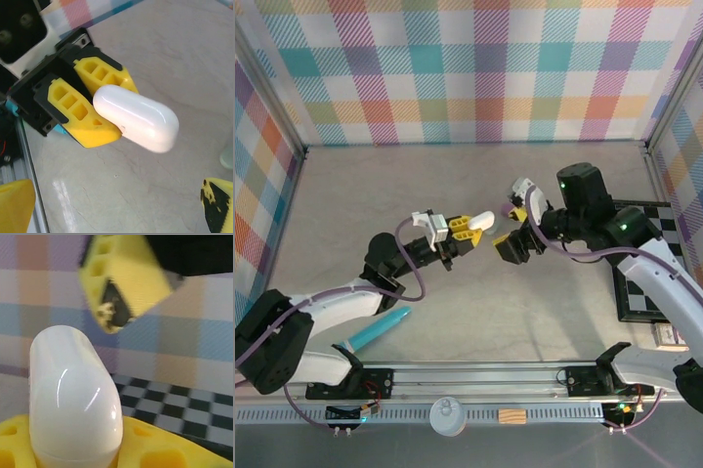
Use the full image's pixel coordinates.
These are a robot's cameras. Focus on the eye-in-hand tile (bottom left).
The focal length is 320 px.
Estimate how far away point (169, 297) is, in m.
0.676
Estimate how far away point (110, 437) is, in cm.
6.6
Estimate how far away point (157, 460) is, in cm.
6.8
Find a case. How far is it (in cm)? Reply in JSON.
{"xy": [75, 399], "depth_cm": 6.6}
